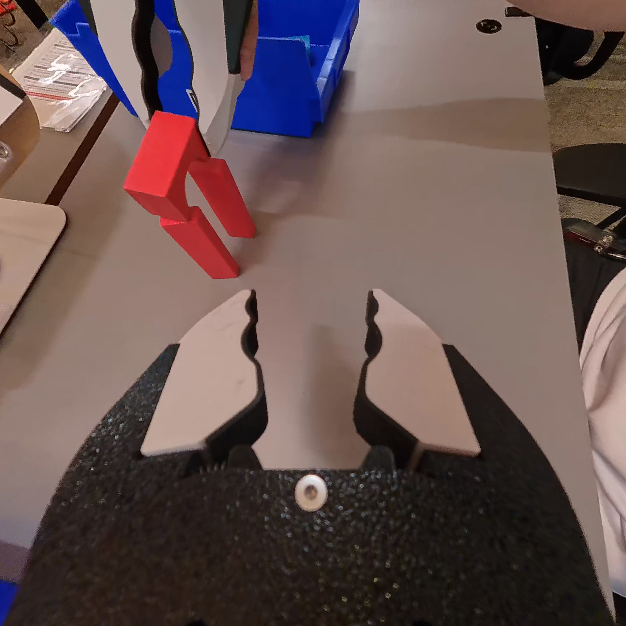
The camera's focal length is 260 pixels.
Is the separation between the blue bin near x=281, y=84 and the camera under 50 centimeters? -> yes
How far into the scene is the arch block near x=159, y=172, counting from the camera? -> 16.4 centimeters
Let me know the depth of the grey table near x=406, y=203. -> 29.5 centimeters
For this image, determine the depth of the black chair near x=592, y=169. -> 33.3 centimeters
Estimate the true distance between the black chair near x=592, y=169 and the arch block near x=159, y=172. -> 49.0 centimeters
